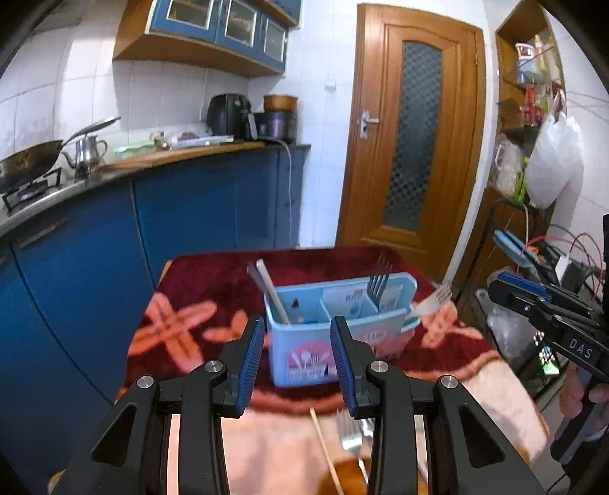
Operator: Need depth of the wooden door at pixel <415, 145> from the camera.
Robot: 117.1 centimetres
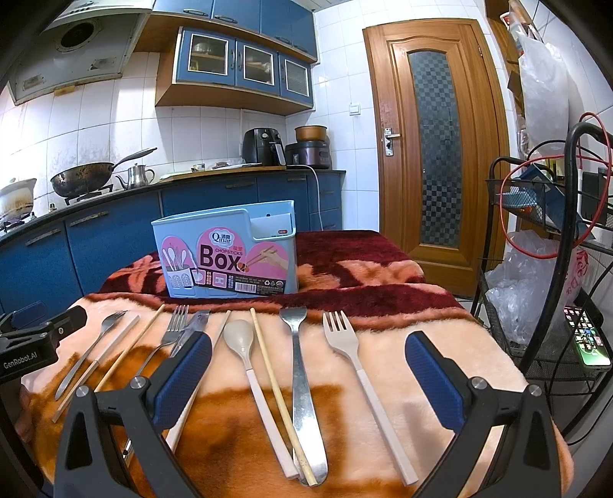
Operator: Need depth of the beige spoon at pixel <249, 360> from the camera.
Robot: 16.8 centimetres
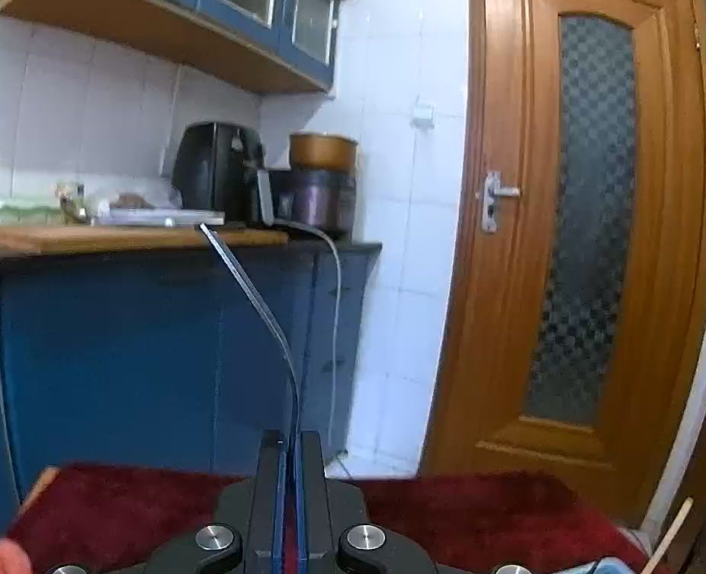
Operator: Need depth of the wooden door at pixel <588, 227> from the camera.
Robot: 127.9 centimetres
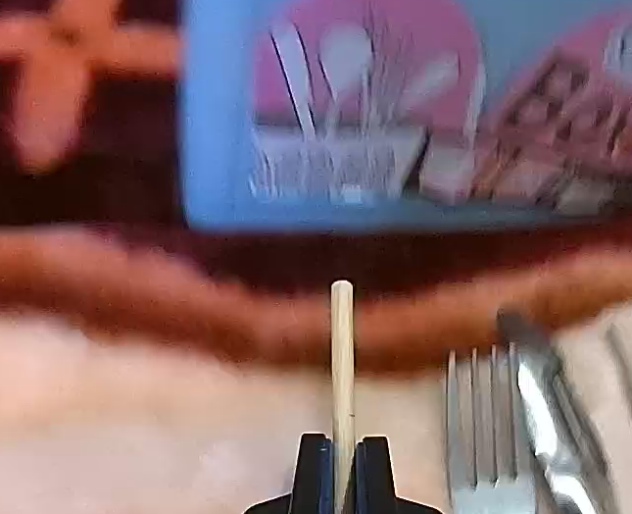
Operator: Need depth of the surface at <222, 436> from the camera.
Robot: 13.6 centimetres
